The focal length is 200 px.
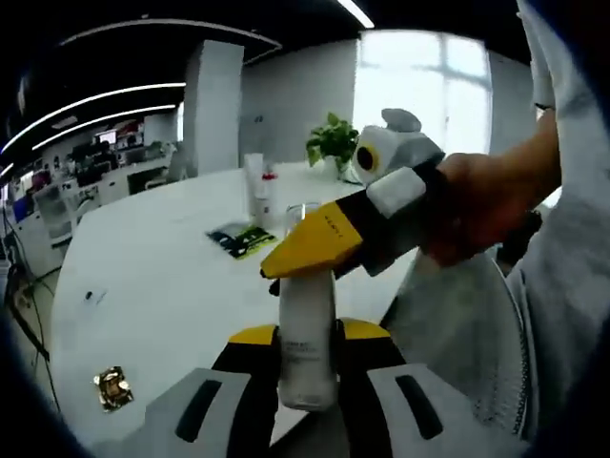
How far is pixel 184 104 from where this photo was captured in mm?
2269

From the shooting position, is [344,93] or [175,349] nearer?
[175,349]

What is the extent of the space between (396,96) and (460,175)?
2.51m

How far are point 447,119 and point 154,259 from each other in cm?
261.0

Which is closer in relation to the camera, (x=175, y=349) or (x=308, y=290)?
(x=308, y=290)

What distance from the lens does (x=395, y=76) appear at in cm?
176.1

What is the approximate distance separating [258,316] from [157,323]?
162 mm

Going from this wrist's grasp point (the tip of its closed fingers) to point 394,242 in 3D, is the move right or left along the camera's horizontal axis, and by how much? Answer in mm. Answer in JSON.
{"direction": "right", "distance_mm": 50}

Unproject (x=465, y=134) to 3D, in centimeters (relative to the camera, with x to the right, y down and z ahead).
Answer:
(172.8, -104.4, 153.5)

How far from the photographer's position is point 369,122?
7.159 feet

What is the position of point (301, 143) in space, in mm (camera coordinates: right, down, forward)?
(-104, -1276, 2837)

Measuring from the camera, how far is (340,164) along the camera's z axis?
1042 millimetres

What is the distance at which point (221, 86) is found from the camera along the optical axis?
7.180 ft

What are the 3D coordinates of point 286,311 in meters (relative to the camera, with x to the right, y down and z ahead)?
(-0.012, 0.043, 0.099)

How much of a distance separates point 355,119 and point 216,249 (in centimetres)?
248.9

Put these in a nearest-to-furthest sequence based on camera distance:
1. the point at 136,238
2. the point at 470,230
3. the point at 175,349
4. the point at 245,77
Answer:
the point at 470,230
the point at 175,349
the point at 136,238
the point at 245,77

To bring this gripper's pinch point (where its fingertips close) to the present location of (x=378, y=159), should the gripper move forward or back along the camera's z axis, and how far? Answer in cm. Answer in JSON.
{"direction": "forward", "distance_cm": 3.4}

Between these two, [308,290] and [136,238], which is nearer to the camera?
[308,290]

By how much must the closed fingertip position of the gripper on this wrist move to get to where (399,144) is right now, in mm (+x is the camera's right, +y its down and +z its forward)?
(73, -116, 11)

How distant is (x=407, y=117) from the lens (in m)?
0.15

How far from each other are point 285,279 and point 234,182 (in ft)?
3.04

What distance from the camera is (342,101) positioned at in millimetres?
2270

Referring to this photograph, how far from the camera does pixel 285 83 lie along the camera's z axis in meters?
2.63

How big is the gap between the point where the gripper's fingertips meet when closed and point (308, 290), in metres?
0.03

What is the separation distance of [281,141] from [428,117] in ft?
7.25

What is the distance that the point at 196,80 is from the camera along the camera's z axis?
1935 mm

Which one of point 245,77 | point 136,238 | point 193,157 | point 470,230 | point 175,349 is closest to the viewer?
point 470,230
